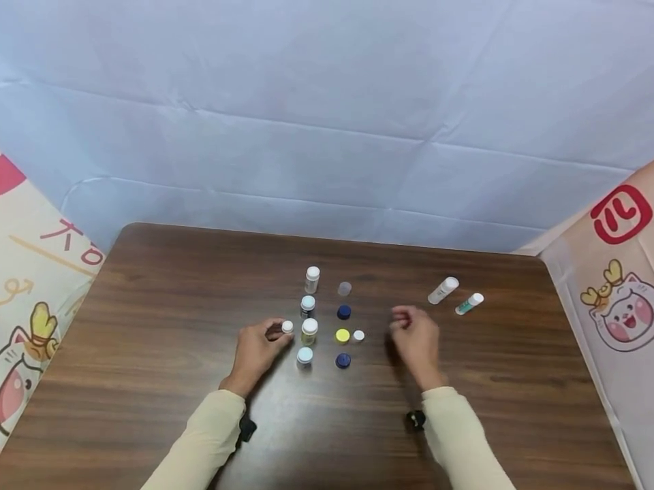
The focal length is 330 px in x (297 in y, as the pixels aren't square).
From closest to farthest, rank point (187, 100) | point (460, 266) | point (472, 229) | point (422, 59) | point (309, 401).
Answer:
point (422, 59) < point (187, 100) < point (309, 401) < point (472, 229) < point (460, 266)

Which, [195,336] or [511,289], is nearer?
[195,336]

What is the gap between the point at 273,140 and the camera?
0.497 meters

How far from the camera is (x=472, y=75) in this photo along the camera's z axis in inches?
15.66

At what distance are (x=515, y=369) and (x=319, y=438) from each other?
0.402 m

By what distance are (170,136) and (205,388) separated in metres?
0.475

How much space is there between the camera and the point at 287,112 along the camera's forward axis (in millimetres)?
449

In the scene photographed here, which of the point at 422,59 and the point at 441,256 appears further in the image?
the point at 441,256

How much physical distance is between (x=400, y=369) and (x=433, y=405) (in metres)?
0.156

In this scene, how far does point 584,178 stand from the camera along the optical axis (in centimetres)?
54.6

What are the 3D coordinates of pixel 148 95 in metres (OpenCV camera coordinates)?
(-0.241, -0.224, 0.435)

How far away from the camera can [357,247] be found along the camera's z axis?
831 mm

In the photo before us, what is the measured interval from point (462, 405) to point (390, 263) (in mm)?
383

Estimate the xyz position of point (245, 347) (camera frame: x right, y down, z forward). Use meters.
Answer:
(-0.132, 0.185, 0.526)

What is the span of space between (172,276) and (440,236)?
24.30 inches

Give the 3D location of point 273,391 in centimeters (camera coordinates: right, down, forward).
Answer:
(-9.4, 28.9, 57.5)

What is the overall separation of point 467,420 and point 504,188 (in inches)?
16.37

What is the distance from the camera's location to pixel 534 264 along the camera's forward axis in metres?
0.788

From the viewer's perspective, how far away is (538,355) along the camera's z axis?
662mm

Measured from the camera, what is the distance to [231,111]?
45.9 cm

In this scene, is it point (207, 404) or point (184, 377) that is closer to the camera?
point (207, 404)

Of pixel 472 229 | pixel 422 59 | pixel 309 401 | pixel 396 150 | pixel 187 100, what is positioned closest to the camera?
pixel 422 59

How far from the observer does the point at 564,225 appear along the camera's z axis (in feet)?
2.232
